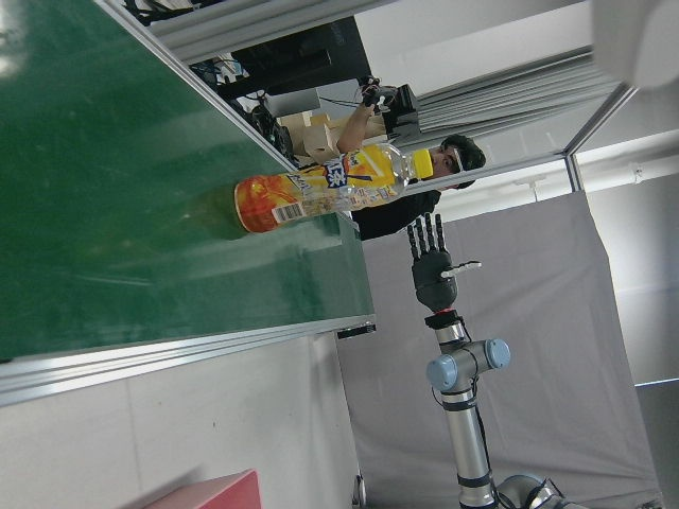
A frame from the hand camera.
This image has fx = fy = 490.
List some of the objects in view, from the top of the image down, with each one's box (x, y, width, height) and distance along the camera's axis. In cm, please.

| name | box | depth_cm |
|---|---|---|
| gray curtain | [150, 0, 245, 64] | 60.4 |
| orange tea bottle | [234, 143, 199, 89] | 53.8 |
| gray curtain | [338, 193, 322, 316] | 156.6 |

